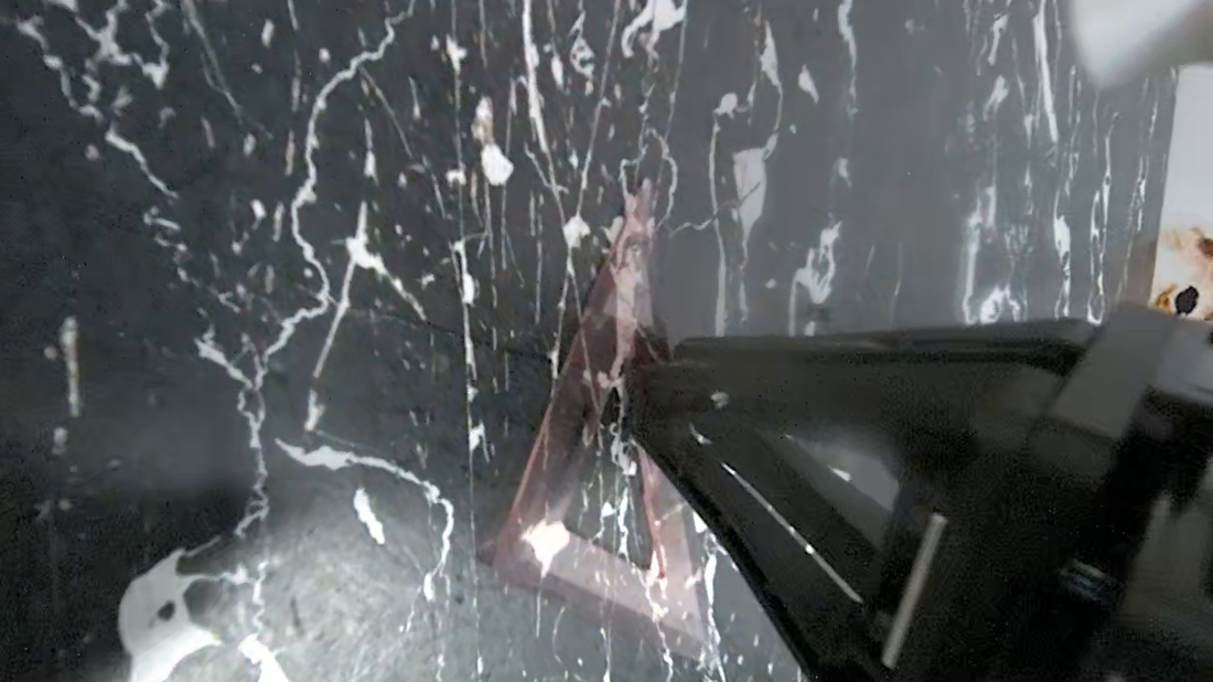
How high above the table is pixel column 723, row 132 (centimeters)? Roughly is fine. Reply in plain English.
It's 0 cm up.
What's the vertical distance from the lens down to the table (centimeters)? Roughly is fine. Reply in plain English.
It's 12 cm up.
